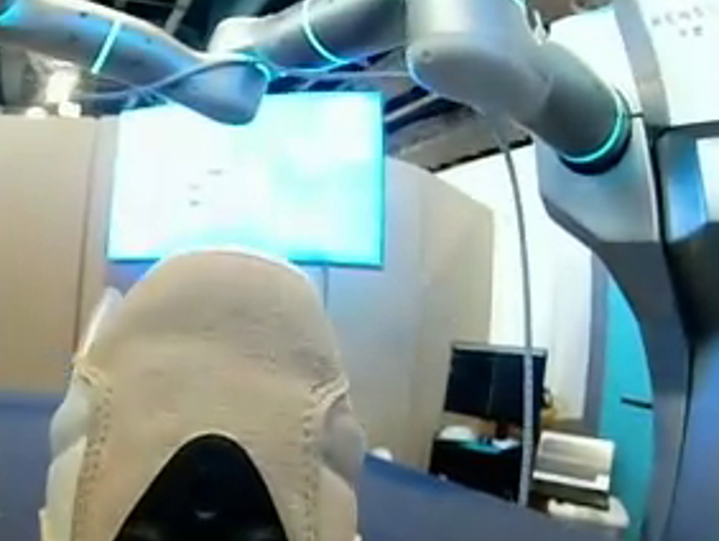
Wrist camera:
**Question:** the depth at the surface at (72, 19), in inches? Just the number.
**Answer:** 23.8

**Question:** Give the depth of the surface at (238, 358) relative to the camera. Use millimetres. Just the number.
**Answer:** 93

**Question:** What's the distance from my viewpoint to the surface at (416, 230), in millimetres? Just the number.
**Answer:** 2710

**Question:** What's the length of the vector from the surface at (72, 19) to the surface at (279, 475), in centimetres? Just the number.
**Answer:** 73.2

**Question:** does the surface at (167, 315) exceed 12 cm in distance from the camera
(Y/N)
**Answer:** N.

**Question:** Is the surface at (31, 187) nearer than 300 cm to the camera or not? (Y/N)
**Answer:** Y.

